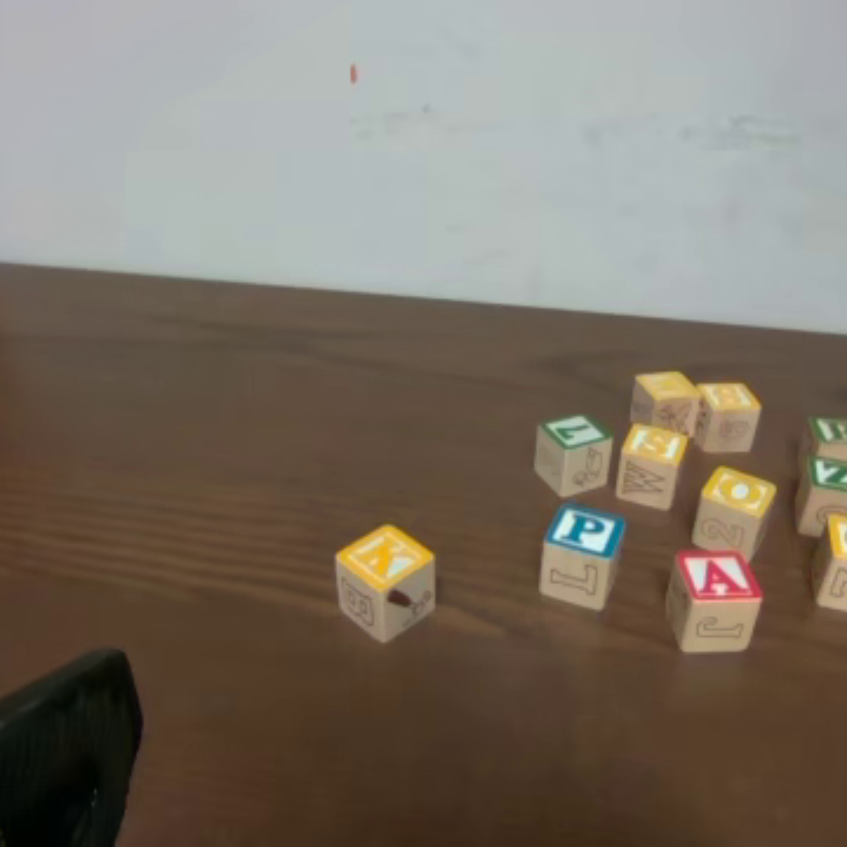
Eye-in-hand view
<question>Work out how far left or right the yellow block @ (384, 556) is from the claw.</question>
<answer>left: 4.9 centimetres</answer>
<question>Give the along-axis distance from the fingertip plane to the yellow block @ (384, 556).</question>
<answer>18.5 centimetres</answer>
